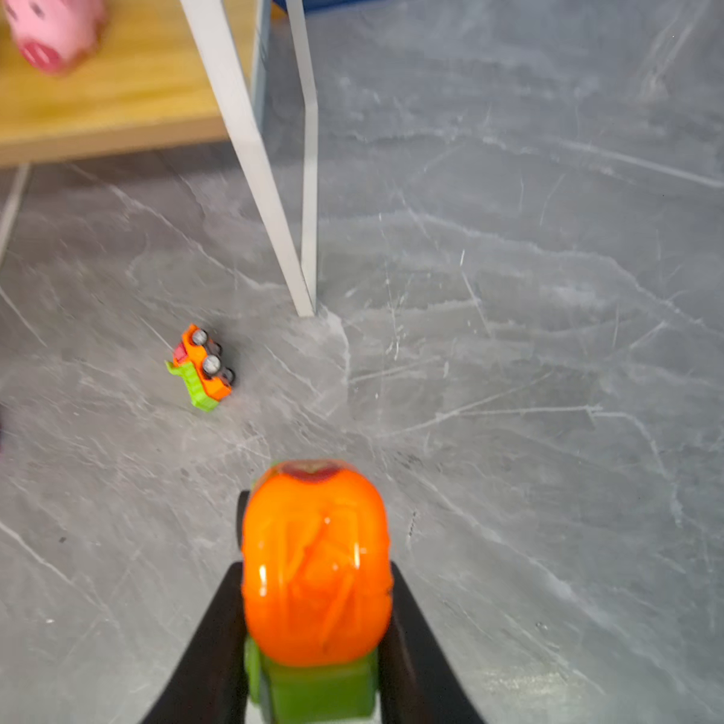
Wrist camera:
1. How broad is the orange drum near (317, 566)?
Best guess: 2.5 centimetres.
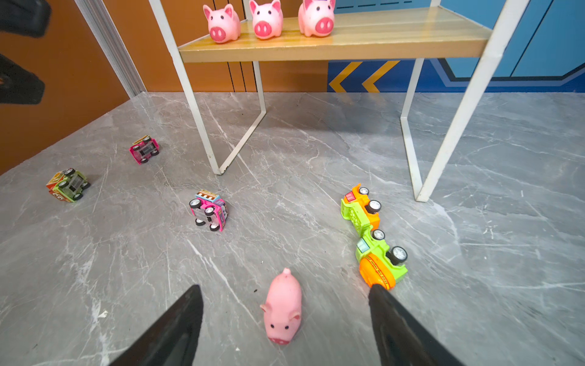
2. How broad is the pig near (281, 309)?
Best guess: 3.3 centimetres.
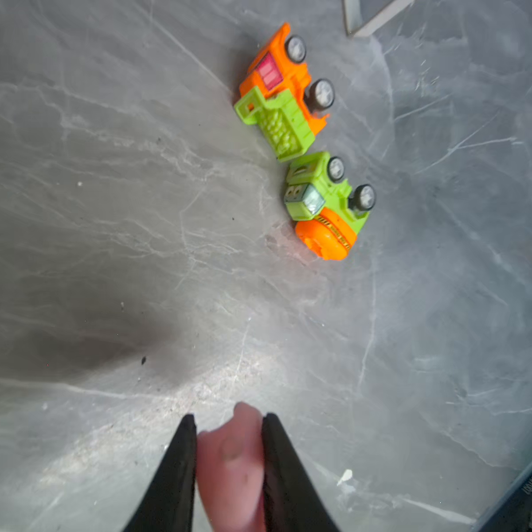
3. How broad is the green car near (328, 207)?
Best guess: 4.9 centimetres.
